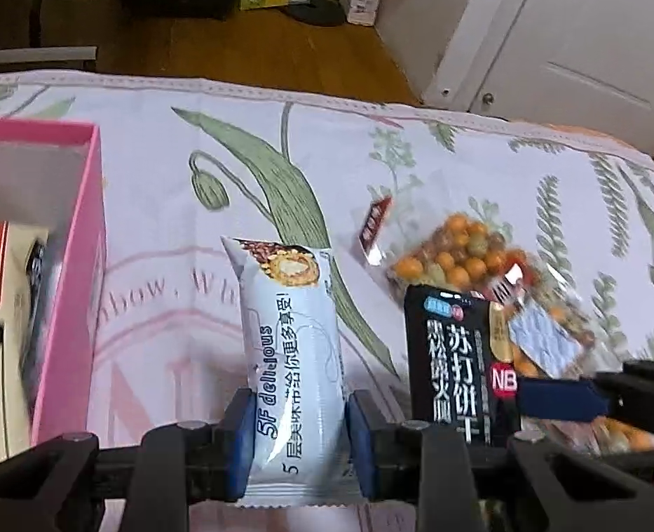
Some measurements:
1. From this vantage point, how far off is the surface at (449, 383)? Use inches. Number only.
8.1
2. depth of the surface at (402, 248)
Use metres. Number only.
0.369
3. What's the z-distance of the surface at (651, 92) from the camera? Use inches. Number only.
56.7
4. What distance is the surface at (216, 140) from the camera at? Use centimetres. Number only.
39.6
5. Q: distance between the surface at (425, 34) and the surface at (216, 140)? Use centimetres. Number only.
119.3
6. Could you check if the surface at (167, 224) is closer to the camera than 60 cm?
Yes
